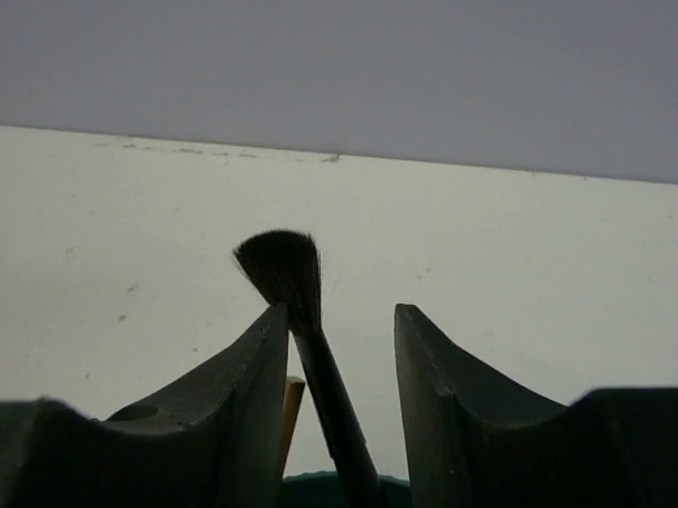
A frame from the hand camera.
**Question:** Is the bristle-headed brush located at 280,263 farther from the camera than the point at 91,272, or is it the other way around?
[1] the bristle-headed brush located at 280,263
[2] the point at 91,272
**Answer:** [2]

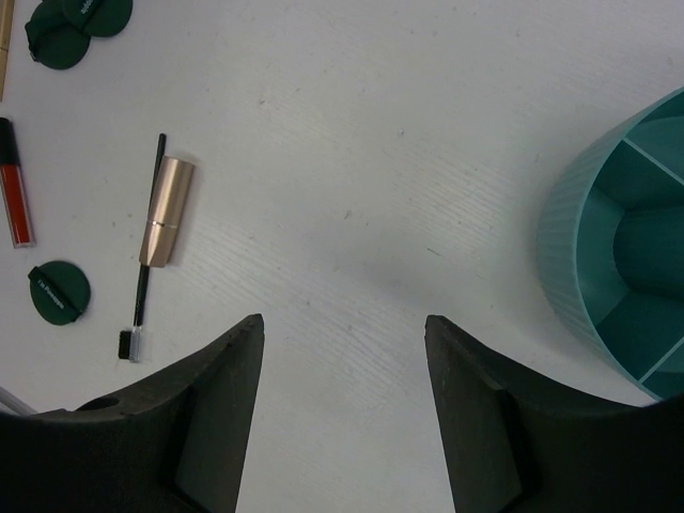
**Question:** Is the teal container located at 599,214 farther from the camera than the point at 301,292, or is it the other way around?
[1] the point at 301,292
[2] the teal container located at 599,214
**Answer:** [1]

